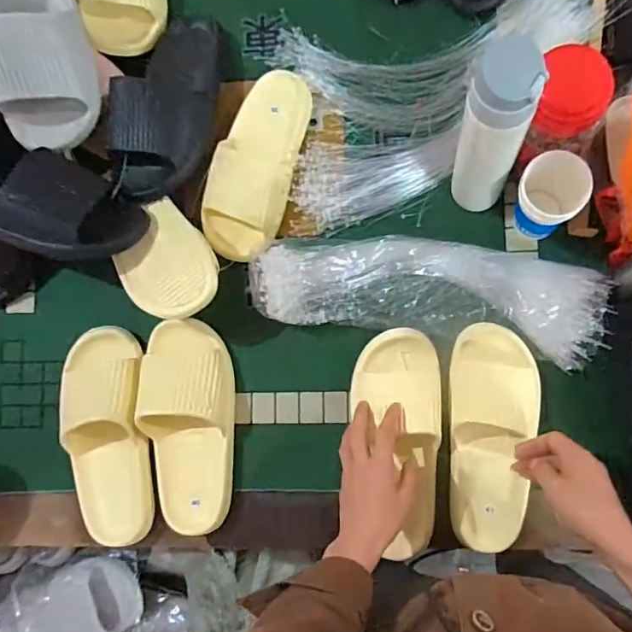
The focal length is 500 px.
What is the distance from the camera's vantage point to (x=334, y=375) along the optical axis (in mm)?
621

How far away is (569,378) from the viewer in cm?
56.2

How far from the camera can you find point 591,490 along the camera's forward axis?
1.341ft

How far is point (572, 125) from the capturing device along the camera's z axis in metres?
0.50

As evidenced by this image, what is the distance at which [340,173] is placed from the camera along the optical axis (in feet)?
2.16

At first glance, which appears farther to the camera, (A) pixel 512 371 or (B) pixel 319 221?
(B) pixel 319 221

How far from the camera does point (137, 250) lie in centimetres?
64.0

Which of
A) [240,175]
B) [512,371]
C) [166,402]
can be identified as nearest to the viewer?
[512,371]

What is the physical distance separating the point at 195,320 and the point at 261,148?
0.782 feet

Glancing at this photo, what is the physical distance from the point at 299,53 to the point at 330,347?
39.6 centimetres

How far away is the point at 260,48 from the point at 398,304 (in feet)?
1.30

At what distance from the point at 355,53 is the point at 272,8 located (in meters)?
0.13

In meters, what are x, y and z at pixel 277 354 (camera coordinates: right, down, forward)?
(-0.044, 0.053, 0.642)

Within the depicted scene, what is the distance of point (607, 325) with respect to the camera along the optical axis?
1.756 feet

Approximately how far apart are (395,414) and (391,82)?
0.43 meters

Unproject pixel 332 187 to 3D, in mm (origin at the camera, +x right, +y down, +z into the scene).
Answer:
(26, -158, 659)

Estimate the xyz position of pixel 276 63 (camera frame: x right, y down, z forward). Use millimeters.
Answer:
(-46, -326, 713)

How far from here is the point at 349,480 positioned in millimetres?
503

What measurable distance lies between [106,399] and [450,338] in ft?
1.42

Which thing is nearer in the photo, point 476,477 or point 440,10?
point 476,477

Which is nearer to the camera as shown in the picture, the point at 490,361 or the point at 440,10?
the point at 490,361

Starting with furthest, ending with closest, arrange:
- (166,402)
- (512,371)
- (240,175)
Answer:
(240,175), (166,402), (512,371)

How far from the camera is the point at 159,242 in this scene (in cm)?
63.2
